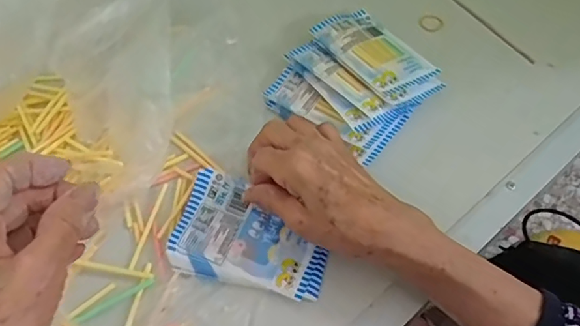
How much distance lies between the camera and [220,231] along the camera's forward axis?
37.3 cm

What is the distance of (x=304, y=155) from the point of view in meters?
0.33

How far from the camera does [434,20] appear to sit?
1.583ft

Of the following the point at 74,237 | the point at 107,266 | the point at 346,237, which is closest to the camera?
the point at 74,237

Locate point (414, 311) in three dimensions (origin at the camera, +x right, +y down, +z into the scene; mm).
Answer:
(84, 100, 343)

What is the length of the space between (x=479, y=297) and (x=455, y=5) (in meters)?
0.30

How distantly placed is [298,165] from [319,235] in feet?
0.15

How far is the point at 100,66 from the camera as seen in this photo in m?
0.39

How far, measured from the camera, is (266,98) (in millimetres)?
426

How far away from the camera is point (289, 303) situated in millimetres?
350

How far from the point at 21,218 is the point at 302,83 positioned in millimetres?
241

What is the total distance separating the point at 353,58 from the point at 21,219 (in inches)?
10.85

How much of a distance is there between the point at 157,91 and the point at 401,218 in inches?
8.25

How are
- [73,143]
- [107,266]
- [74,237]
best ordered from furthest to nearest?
[73,143], [107,266], [74,237]

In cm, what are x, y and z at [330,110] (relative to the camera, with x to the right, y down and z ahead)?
(3.3, -4.2, 41.0)

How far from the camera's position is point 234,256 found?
1.192ft

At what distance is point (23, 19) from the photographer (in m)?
0.38

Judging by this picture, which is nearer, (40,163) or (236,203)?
(40,163)

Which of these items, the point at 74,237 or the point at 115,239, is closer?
the point at 74,237

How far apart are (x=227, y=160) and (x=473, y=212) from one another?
193mm

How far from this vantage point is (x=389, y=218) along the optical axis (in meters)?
0.32

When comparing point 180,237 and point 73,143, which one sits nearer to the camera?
point 180,237

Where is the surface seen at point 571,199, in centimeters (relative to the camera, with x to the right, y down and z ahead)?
(52.7, 6.9, 95.1)
